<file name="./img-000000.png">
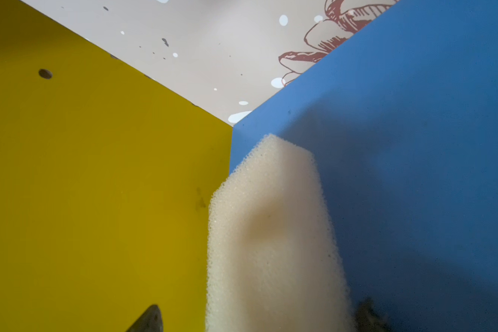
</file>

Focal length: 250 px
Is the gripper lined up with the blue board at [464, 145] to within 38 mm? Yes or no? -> No.
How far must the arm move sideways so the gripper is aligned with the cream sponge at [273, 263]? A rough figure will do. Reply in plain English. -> The side-to-side move that centers the gripper on the cream sponge at [273, 263] is 7 mm right.
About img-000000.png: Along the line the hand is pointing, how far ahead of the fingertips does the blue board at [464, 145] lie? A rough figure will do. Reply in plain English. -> The axial distance from the jaws to the blue board at [464, 145] is 23 mm.
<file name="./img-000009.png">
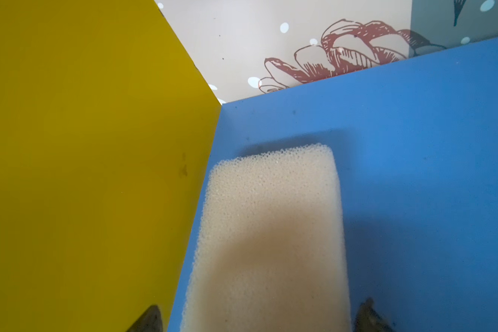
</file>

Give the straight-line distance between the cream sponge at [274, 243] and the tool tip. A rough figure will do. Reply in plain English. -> The gap between the jaw tips and the cream sponge at [274, 243] is about 29 mm.
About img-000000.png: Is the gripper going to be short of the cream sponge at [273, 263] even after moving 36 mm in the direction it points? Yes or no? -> No.
